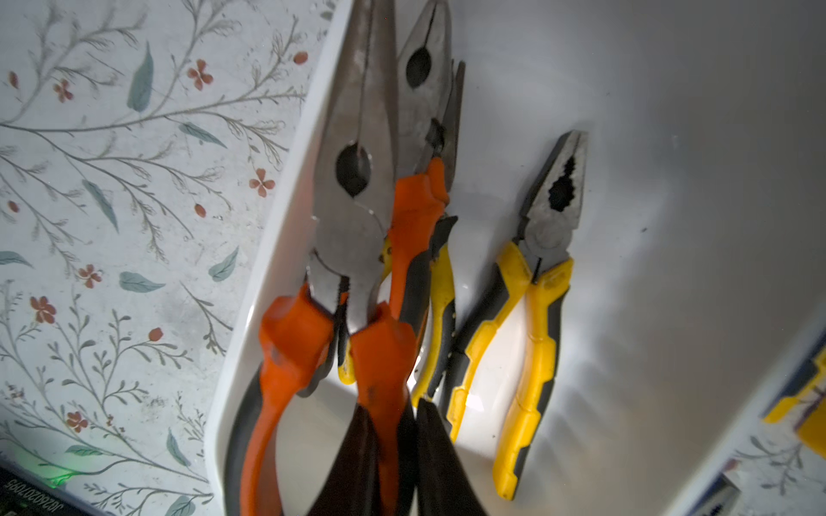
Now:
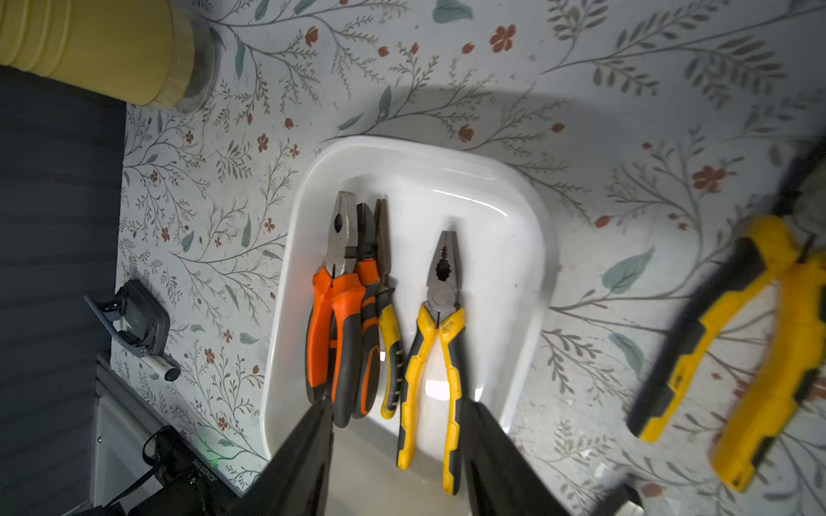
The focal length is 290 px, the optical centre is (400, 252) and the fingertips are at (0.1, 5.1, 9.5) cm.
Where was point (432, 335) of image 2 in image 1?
[523, 292]
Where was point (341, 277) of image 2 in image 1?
[407, 182]
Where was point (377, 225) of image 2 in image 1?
[457, 97]
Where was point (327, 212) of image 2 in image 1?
[393, 40]
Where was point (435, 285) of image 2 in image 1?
[543, 217]
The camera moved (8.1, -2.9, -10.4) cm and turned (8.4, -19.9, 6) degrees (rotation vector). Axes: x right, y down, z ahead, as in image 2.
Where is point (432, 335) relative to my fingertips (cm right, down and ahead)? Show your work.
In image 1: (523, 292)
Lens distortion: small
Corrected for the turn = (523, 292) rotated by (-8.4, 19.9, -6) degrees = (685, 330)
Disparity in x = 685 - 432 = 253 px
Pixels from centre = 685 - 400 = 285 px
Depth = (focal length * move right - pixels from centre * move ahead) / disparity = (290 * 8.1 - 285 * (-10.4)) / 253 = (2349 - (-2964)) / 253 = 5313 / 253 = 21.0 cm
Right of the camera: about 2.3 cm
Down from the camera: about 5.6 cm
Offset = (right, down, depth) - fingertips = (2.3, 5.6, 21.0) - (0.1, 5.1, 9.5) = (2.2, 0.5, 11.5) cm
If I closed now, would that point be between the fingertips? no
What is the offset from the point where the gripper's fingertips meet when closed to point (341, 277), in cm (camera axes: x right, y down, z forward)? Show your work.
In image 1: (407, 182)
Lens distortion: small
Corrected for the turn = (407, 182) rotated by (-8.4, 19.9, -6) degrees = (506, 217)
Disparity in x = 506 - 341 = 165 px
Pixels from centre = 506 - 400 = 106 px
Depth = (focal length * move right - pixels from centre * move ahead) / disparity = (290 * 8.1 - 106 * (-10.4)) / 165 = (2349 - (-1102.4)) / 165 = 3451.4 / 165 = 20.9 cm
Right of the camera = (x - centre x) * depth / focal length = (341 - 400) * 20.9 / 290 = -4.3 cm
Down from the camera = (y - centre y) * depth / focal length = (277 - 252) * 20.9 / 290 = 1.8 cm
Offset = (right, down, depth) - fingertips = (-4.3, 1.8, 20.9) - (0.1, 5.1, 9.5) = (-4.4, -3.3, 11.4) cm
If I closed now, would that point be between the fingertips? no
